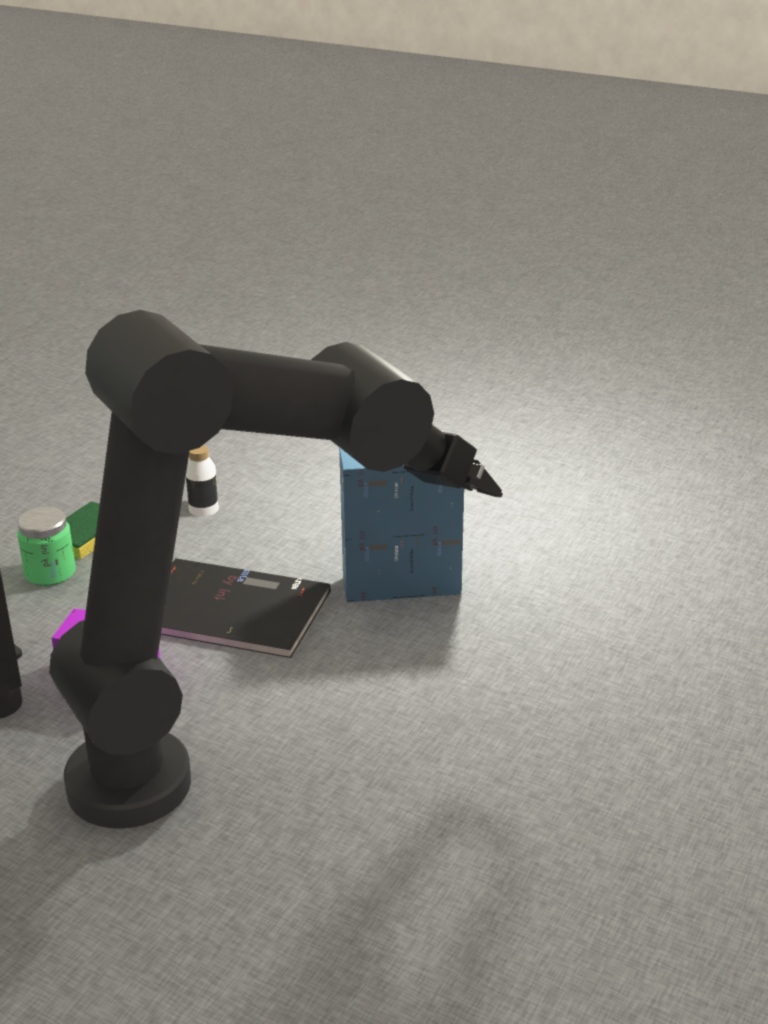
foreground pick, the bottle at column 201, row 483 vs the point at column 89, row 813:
the point at column 89, row 813
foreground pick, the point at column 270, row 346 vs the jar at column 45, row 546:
the jar at column 45, row 546
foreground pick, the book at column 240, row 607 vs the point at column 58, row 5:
the book at column 240, row 607
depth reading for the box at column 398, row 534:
6.0 feet
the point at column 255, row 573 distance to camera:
6.3 feet
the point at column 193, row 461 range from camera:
6.7 feet
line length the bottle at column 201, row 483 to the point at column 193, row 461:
0.1 feet
